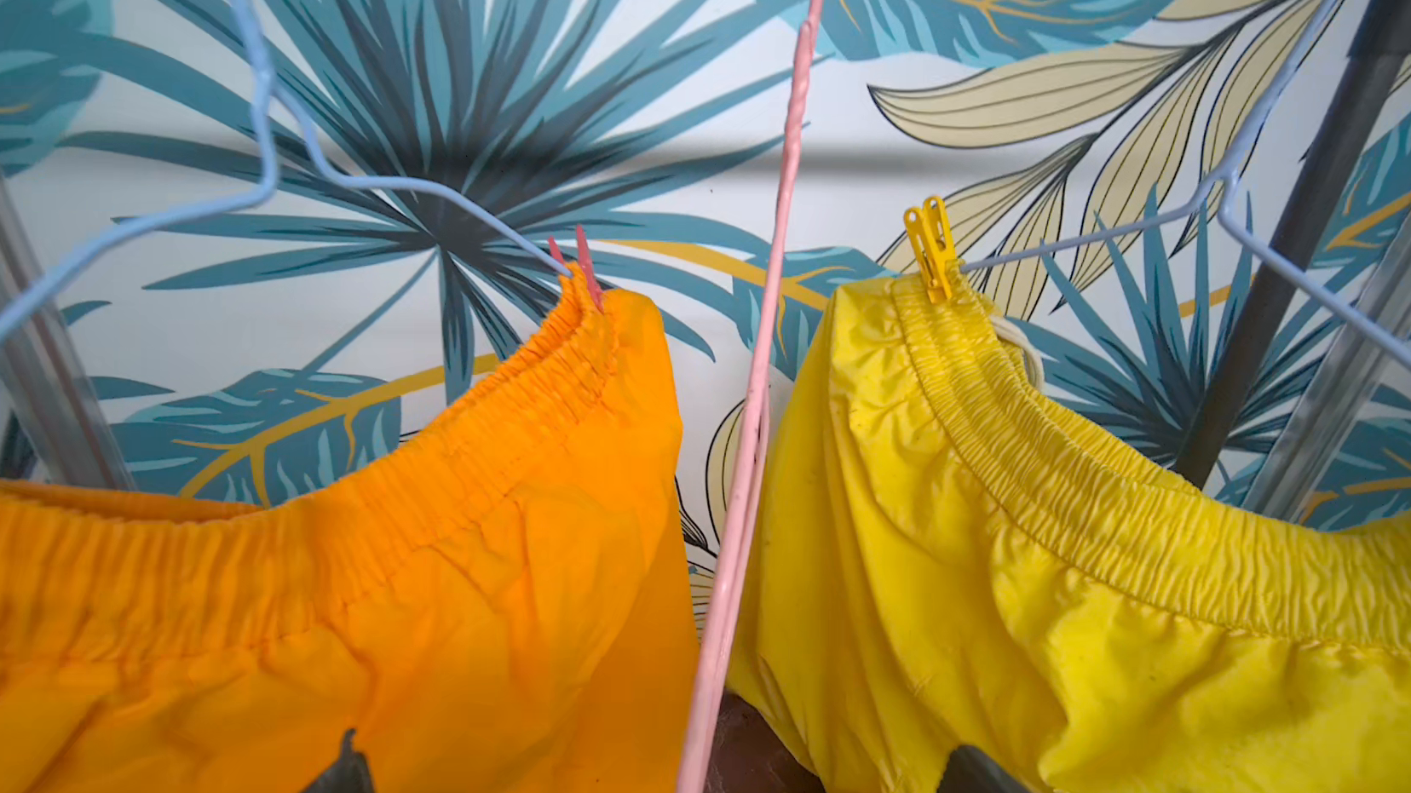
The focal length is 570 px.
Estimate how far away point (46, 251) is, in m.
0.41
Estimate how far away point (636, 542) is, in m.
0.28
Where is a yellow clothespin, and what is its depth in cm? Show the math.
Pixel: (923, 221)
Opposite edges: (921, 207), (949, 296)
Apparent size = sqrt((949 - 921)^2 + (296 - 207)^2) = 93 px
Actual size: about 5.1 cm
Depth = focal length * actual size / apparent size = 570 * 5.1 / 93 = 31.3 cm
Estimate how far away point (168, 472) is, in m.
0.50
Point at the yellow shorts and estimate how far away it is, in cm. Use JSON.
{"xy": [1212, 671], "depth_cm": 22.9}
